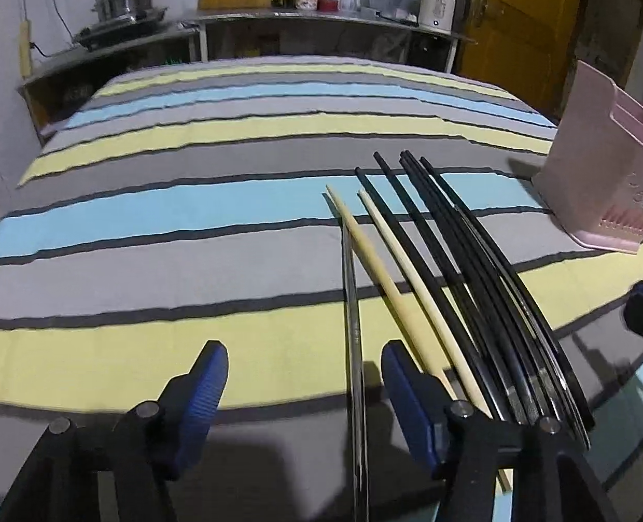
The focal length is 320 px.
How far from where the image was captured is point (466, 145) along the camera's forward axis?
285 millimetres

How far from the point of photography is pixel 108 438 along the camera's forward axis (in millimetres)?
58

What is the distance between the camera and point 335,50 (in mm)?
1283

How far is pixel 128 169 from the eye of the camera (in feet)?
0.691

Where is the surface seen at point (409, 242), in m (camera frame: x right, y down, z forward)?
(0.053, -0.011, 0.185)

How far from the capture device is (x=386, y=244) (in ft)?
0.605

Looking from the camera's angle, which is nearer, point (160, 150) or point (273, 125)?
point (160, 150)

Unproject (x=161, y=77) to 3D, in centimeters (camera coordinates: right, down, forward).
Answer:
(-23.3, -27.2, 36.9)

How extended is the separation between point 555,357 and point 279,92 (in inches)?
14.18

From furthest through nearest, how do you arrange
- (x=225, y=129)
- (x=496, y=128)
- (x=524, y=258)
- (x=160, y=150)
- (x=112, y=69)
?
1. (x=112, y=69)
2. (x=496, y=128)
3. (x=225, y=129)
4. (x=160, y=150)
5. (x=524, y=258)

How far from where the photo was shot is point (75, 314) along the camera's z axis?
130mm

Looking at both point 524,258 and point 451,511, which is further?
point 524,258

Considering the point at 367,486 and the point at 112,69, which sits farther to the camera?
the point at 112,69

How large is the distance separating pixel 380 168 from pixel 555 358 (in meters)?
0.182

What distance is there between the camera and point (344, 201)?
0.206 metres

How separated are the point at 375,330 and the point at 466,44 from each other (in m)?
1.564

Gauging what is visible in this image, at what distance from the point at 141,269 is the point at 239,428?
0.329ft

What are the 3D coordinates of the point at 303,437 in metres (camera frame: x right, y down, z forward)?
(-0.006, 0.070, 0.112)

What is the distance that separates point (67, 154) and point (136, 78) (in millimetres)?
241

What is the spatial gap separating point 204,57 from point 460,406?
47.32 inches

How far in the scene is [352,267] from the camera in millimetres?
169

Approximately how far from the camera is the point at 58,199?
0.600ft

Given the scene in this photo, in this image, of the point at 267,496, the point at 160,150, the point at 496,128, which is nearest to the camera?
the point at 267,496
